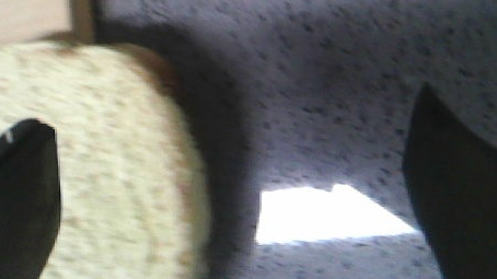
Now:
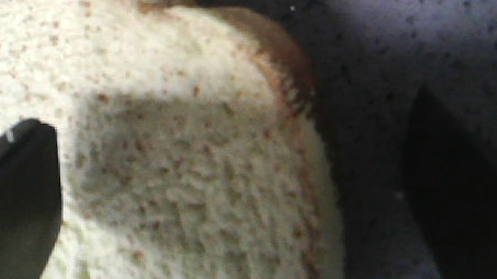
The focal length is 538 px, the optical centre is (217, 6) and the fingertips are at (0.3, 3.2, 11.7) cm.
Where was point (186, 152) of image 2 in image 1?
[98, 139]
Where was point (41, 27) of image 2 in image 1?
out of view
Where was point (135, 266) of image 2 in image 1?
[73, 228]
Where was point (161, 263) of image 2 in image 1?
[89, 219]
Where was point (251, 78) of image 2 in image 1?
[132, 79]
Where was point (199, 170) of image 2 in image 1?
[106, 148]
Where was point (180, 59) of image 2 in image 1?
[87, 79]
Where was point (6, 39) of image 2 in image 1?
out of view
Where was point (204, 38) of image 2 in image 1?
[101, 62]
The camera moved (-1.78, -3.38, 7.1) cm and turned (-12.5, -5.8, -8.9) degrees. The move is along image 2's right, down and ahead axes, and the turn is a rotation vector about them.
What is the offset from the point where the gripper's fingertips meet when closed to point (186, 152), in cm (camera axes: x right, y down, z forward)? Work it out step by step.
Match in image 1: (98, 139)
Lens distortion: small
Without the rotation = (98, 139) rotated by (12.5, 5.8, 8.9) degrees = (147, 3)
Parallax in y = 3 − 152 = -149 px
Pixels from centre = 3 − 6 = -3 px
Depth = (focal length × move down − pixels from centre × move ahead) / parallax = (538 × (-3.38) − (-3) × 7.1) / (-149) = (-1818.44 − (-21.3)) / (-149) = -1797.14 / (-149) = 12.1 cm
Right of the camera = (x − centre x) × depth / focal length = (186 − 217) × 12.1 / 538 = -0.7 cm
Down from the camera = (y − centre y) × depth / focal length = (152 − 6) × 12.1 / 538 = 3.3 cm
Offset = (right, down, depth) − fingertips = (-0.7, 3.3, 12.1) − (0.3, 3.2, 11.7) = (-1.0, 0.1, 0.4) cm
Between the fingers? yes
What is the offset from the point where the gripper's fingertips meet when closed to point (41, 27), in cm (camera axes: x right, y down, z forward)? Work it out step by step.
Match in image 1: out of view, so can't triangulate
Depth by eye ≈ 14.1 cm
Right of the camera = (x − centre x) × depth / focal length = (41 − 217) × 14.1 / 538 = -4.6 cm
Down from the camera = (y − centre y) × depth / focal length = (27 − 6) × 14.1 / 538 = 0.6 cm
Offset = (right, down, depth) − fingertips = (-4.6, 0.6, 14.1) − (0.3, 3.2, 11.7) = (-4.9, -2.6, 2.4) cm
Between the fingers? no
